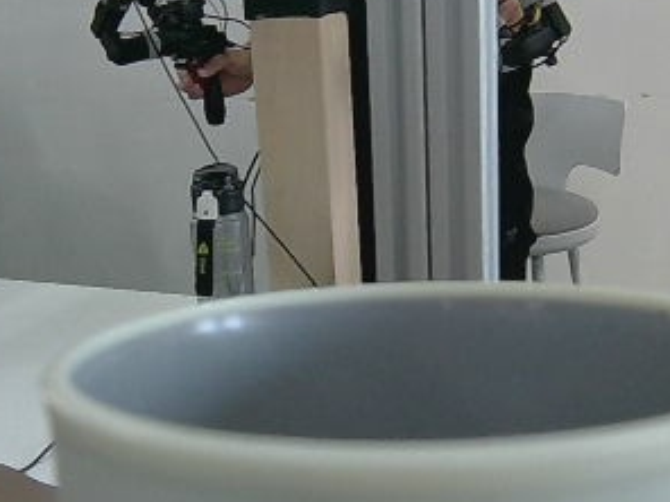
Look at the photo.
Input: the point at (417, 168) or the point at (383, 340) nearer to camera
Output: The point at (383, 340)
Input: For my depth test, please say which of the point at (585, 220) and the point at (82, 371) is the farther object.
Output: The point at (585, 220)
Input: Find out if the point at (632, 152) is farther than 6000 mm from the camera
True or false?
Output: False
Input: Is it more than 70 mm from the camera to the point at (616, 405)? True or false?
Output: True
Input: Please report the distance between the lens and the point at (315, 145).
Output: 1285 mm
